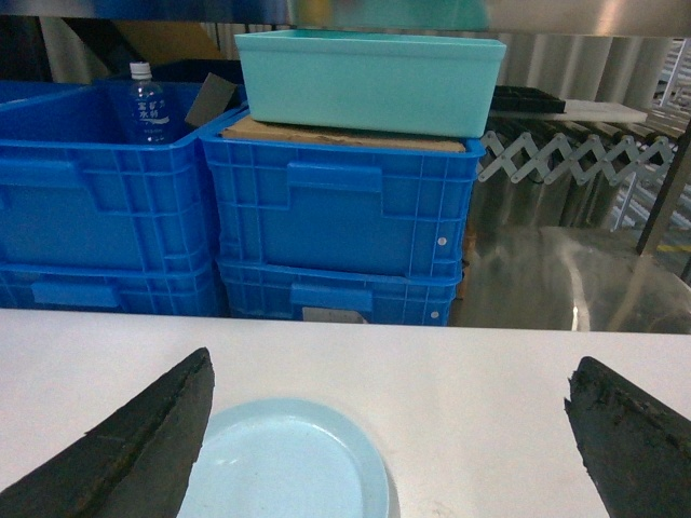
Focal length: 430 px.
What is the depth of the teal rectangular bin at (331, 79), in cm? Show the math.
Actual size ≈ 29.7 cm
Edges: (243, 75), (493, 89)
Apparent size = √((493 - 243)² + (89 - 75)²) = 250 px
Depth = focal length × actual size / apparent size = 430 × 29.7 / 250 = 51.1 cm
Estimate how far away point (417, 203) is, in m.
0.487
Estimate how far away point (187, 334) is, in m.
0.504
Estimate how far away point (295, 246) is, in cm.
53.2
